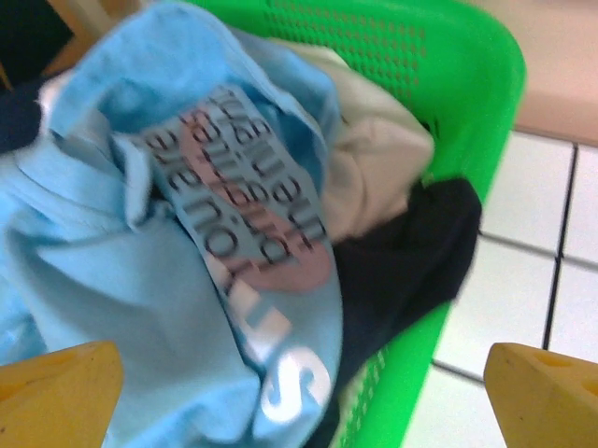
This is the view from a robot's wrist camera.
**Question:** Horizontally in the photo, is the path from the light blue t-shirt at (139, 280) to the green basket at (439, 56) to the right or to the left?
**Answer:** Right

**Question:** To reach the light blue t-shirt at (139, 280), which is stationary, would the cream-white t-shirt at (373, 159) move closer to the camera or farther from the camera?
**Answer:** Closer

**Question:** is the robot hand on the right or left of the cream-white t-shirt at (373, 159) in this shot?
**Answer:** Left

